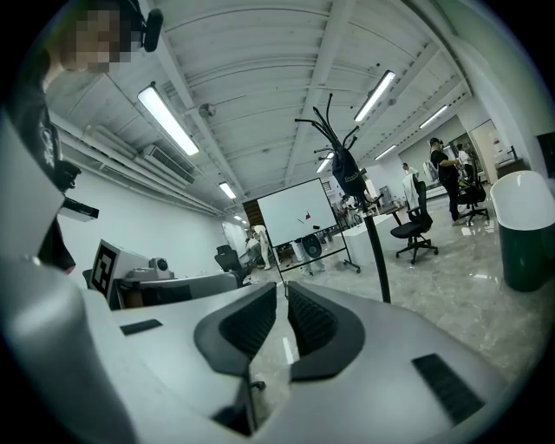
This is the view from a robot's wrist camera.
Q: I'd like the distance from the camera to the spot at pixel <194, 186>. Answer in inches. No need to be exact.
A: I'd estimate 124 in.
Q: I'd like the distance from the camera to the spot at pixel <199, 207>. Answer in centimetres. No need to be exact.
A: It's about 384 cm away.
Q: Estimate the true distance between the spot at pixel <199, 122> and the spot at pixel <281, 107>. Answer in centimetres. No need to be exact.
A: About 132 cm.
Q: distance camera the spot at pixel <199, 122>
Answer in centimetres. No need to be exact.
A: Maybe 135 cm.
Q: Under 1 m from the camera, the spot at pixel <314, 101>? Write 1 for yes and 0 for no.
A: 0
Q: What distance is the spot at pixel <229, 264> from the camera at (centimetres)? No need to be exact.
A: Estimated at 257 cm.
